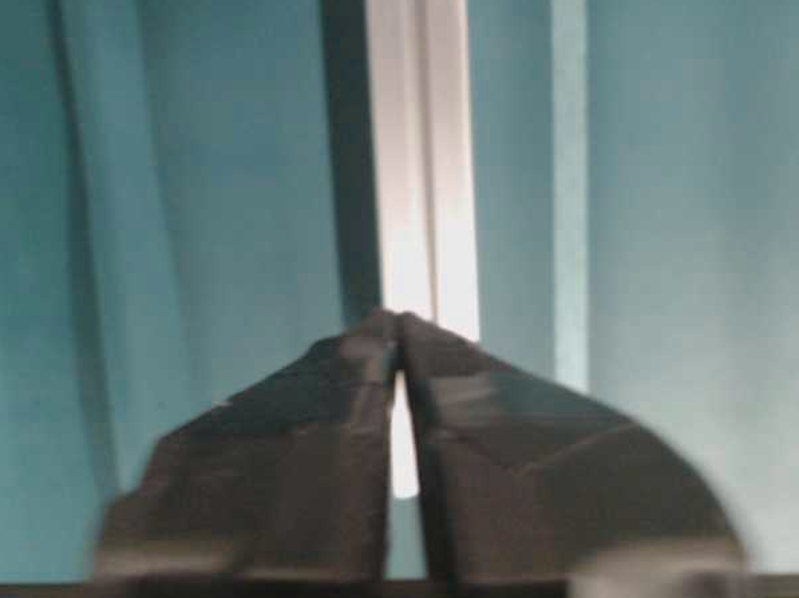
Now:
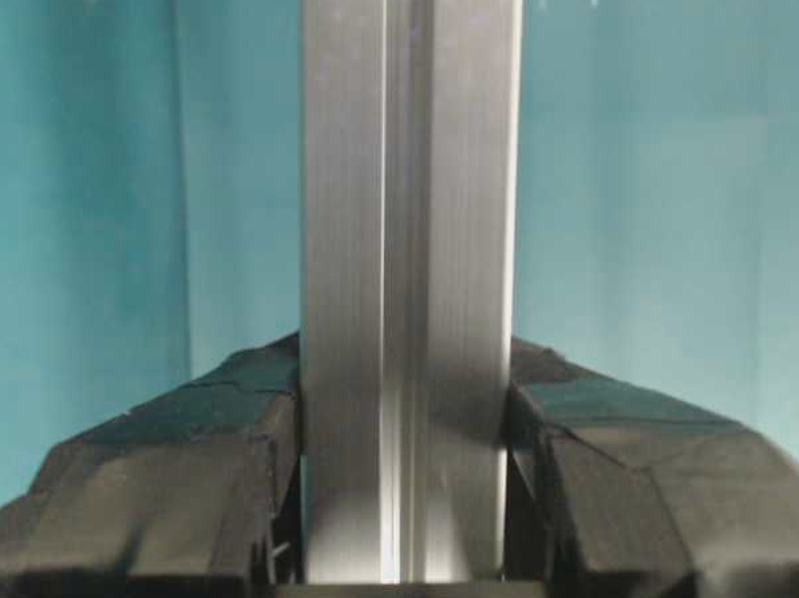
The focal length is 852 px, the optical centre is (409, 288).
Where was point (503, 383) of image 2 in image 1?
moved
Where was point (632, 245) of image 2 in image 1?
[775, 132]
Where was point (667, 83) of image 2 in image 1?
out of view
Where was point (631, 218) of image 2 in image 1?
[774, 88]
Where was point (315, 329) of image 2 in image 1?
moved
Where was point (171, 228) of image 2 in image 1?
[32, 131]
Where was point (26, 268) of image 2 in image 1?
out of view
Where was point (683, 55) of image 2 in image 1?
out of view
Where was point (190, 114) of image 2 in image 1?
out of view
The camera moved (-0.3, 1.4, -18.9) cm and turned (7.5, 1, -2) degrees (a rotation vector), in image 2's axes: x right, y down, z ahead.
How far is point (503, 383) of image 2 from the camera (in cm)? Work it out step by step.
Match in image 1: it moved, so can't triangulate
Depth ~ 11.7 cm
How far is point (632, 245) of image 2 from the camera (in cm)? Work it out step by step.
Match in image 1: (775, 132)
Lens distortion: small
Corrected for the turn = (775, 132) rotated by (-7.5, -1, 2) degrees = (756, 258)
Disparity in x = 756 - 632 = 124 px
Pixels from centre = 756 - 409 = 347 px
Depth = (focal length * move right - pixels from centre * move ahead) / disparity = (852 * (-0.3) - 347 * (-18.9)) / 124 = (-255.6 - (-6558.3)) / 124 = 6302.7 / 124 = 50.8 cm
